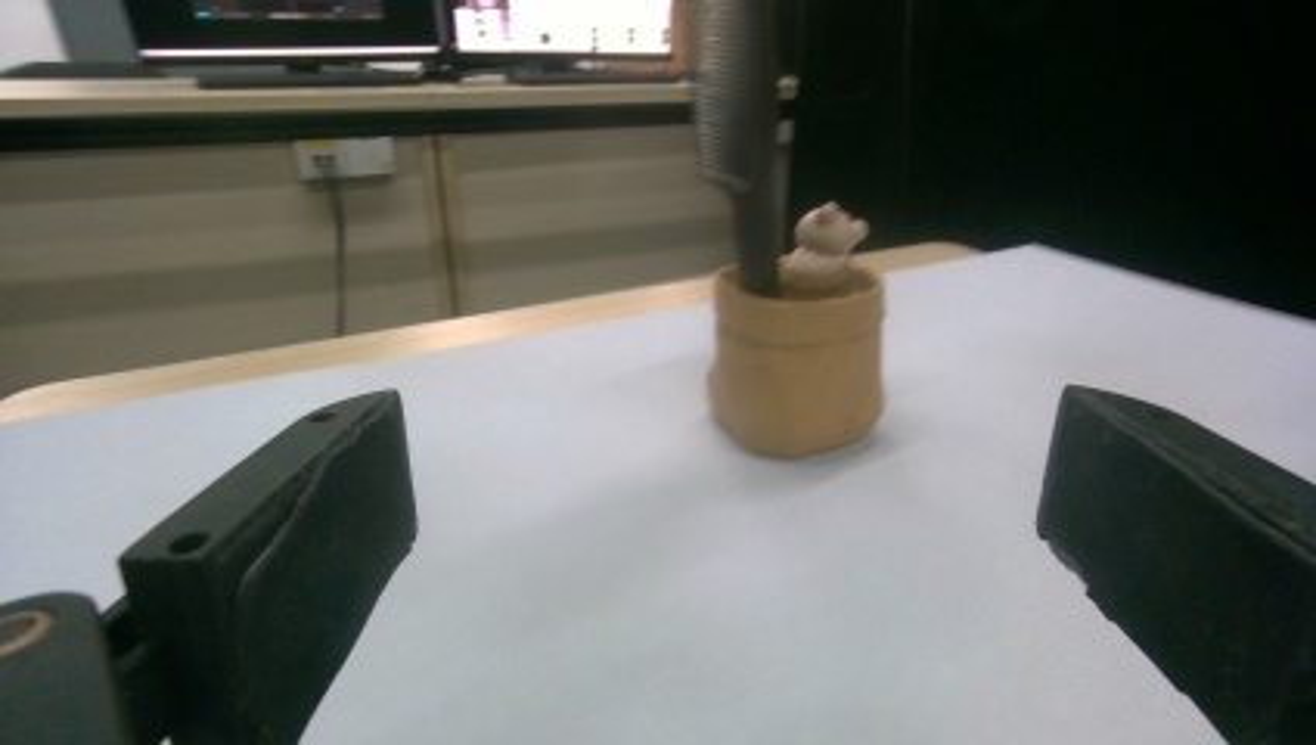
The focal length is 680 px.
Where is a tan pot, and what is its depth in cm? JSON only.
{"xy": [796, 364], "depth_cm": 28.7}
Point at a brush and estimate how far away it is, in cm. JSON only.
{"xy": [737, 51], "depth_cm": 23.8}
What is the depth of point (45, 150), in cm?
103.8
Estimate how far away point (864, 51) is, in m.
1.344
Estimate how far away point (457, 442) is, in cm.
32.1
